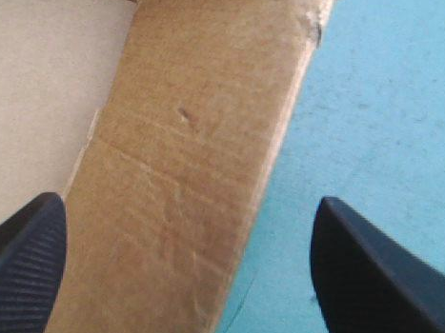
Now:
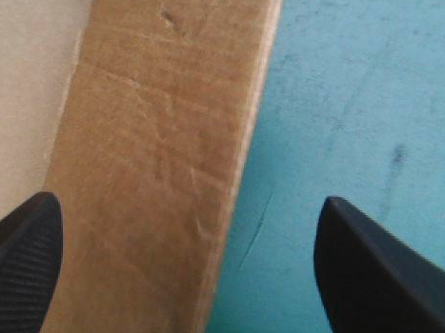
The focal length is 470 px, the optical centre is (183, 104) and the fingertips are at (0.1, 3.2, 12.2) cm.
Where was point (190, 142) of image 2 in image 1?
[194, 229]
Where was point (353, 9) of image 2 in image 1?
[343, 114]
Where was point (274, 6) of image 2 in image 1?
[282, 123]
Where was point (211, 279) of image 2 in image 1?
out of view
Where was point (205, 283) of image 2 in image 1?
out of view
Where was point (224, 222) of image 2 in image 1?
[219, 304]
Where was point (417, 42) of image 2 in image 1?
[399, 152]
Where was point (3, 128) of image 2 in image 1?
[5, 188]
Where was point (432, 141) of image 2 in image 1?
[404, 245]
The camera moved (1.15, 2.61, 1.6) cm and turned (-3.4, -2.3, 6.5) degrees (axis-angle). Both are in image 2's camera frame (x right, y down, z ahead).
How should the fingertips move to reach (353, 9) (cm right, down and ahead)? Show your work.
In image 1: (343, 114)
Lens distortion: small
With the camera's turn undone = (343, 114) rotated by (3.4, 2.3, -6.5) degrees = (363, 67)
Parallax in y = 67 − 9 = 58 px
Pixels from centre = 67 − 104 = -37 px
Depth = (focal length × move down − pixels from centre × move ahead) / parallax = (470 × 2.61 − (-37) × 1.6) / 58 = (1226.7 − (-59.2)) / 58 = 1285.9 / 58 = 22.2 cm
Right of the camera = (x − centre x) × depth / focal length = (353 − 183) × 22.2 / 470 = 8.0 cm
Down from the camera = (y − centre y) × depth / focal length = (9 − 104) × 22.2 / 470 = -4.5 cm
From the fingertips = (right, down, depth) − fingertips = (8.0, -4.5, 22.2) − (0.1, 3.2, 12.2) = (7.9, -7.7, 10.0) cm
If I closed now, would that point be between the fingertips? no
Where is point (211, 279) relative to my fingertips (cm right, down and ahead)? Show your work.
In image 1: out of view, so can't triangulate
Estimated depth ≈ 11.4 cm
Right of the camera = (x − centre x) × depth / focal length = (211 − 183) × 11.4 / 470 = 0.7 cm
Down from the camera = (y − centre y) × depth / focal length = (279 − 104) × 11.4 / 470 = 4.2 cm
From the fingertips = (right, down, depth) − fingertips = (0.7, 4.2, 11.4) − (0.1, 3.2, 12.2) = (0.6, 1.0, -0.8) cm
If I closed now, would that point be between the fingertips? yes
